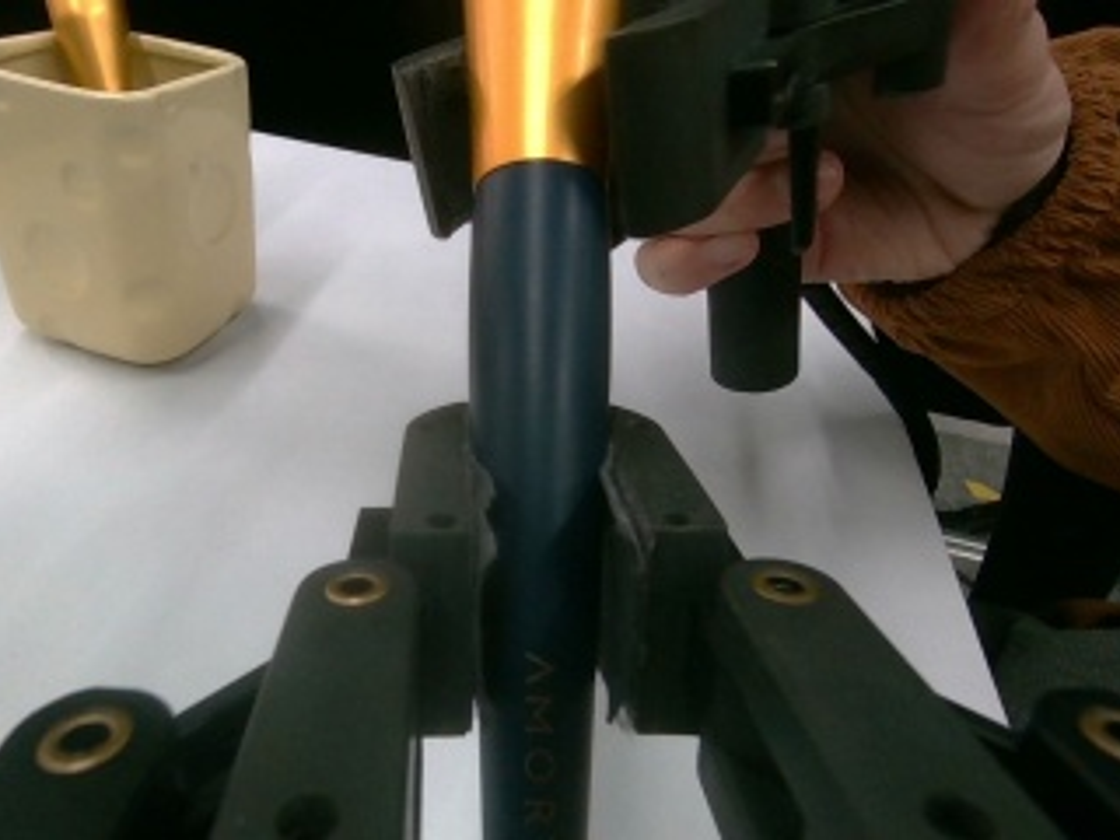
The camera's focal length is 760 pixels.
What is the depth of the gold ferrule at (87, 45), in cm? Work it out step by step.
Physical size ≈ 2.3 cm
Edges: (61, 45), (124, 45)
Apparent size = 124 − 61 = 63 px
Depth = focal length × physical size ÷ apparent size = 760 × 2.3 ÷ 63 = 27.7 cm
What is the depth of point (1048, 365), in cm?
25.4
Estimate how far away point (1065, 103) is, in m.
0.183
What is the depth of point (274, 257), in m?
0.399
